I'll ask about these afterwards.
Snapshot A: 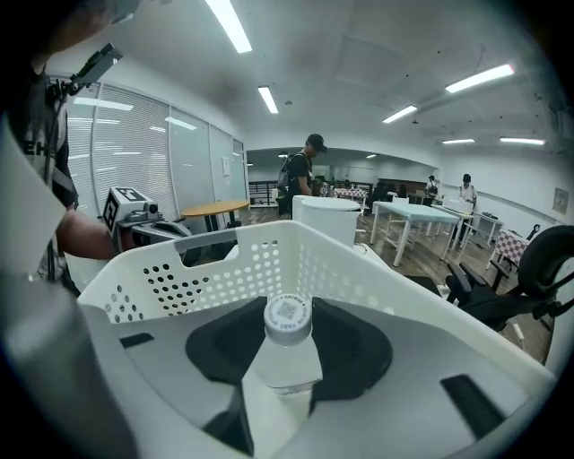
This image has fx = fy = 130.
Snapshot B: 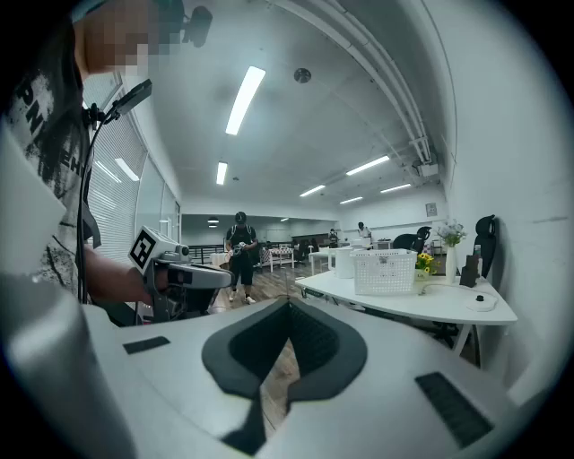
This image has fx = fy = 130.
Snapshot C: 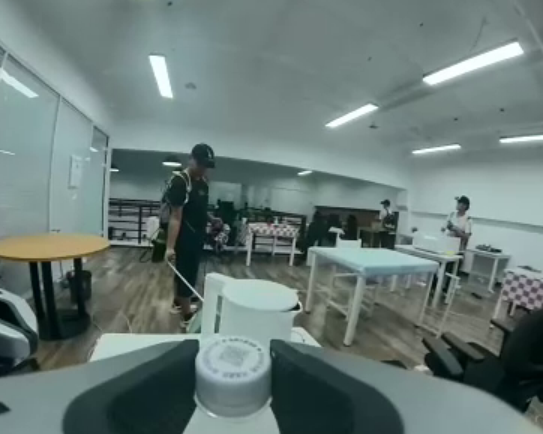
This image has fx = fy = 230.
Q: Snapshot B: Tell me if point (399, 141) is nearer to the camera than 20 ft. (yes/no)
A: yes
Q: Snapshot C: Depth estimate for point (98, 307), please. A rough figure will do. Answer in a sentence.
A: Seen from the camera, point (98, 307) lies at a depth of 6 ft.
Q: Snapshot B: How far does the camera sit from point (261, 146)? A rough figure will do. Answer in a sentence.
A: From the lens, point (261, 146) is about 11 ft away.
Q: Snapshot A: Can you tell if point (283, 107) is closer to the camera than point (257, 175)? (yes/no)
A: yes
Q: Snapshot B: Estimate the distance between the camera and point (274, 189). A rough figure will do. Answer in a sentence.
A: The z-distance from the camera to point (274, 189) is 19 ft.
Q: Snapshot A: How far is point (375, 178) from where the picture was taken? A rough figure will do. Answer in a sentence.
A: The distance between the camera and point (375, 178) comes out to 16 ft.
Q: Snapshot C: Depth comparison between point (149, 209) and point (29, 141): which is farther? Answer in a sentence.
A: Depth comparison of point (149, 209) and point (29, 141): the farther is point (149, 209).
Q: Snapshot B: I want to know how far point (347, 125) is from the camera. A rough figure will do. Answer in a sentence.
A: From the lens, point (347, 125) is about 9 ft away.
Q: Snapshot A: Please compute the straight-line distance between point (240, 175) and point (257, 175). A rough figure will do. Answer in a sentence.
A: Point (257, 175) lies at a distance from point (240, 175) of about 5 ft.
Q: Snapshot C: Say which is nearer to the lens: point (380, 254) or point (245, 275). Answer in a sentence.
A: Between point (380, 254) and point (245, 275), the one closer to the camera is point (380, 254).
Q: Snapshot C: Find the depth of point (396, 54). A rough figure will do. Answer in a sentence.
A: The depth of point (396, 54) is 10 ft.
